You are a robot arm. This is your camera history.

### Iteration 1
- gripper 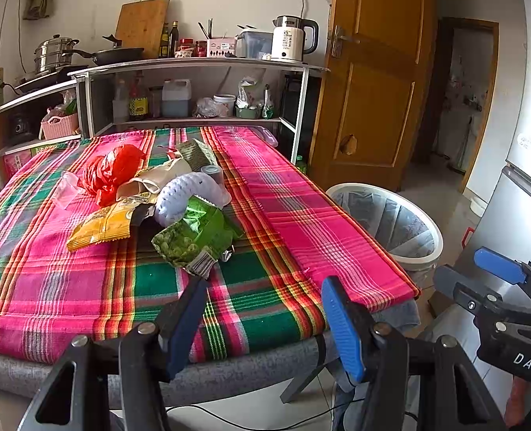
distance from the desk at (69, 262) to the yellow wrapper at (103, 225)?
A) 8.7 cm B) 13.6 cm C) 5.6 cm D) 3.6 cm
C
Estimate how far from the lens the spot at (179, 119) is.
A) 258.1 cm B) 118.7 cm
B
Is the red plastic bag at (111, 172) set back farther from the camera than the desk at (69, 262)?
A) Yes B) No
A

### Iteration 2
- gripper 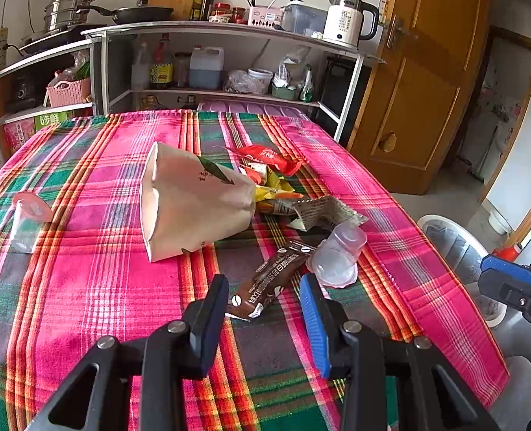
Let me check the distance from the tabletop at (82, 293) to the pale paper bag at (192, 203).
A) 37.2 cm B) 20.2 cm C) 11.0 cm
C

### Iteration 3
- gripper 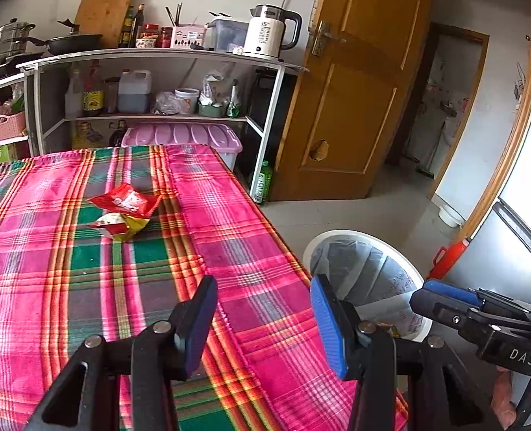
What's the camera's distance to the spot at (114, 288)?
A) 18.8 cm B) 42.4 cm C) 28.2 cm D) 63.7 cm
A
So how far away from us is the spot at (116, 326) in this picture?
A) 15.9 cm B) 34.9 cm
A
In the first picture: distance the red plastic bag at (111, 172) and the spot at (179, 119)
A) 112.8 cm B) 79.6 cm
A
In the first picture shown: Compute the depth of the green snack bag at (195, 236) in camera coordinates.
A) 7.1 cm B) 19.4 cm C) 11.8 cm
B
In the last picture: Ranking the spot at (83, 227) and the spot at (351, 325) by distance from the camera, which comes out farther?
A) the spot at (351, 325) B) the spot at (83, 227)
B
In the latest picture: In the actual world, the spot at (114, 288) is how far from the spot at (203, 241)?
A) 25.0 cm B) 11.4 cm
B
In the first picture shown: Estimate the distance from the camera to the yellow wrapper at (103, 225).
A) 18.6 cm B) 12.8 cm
A
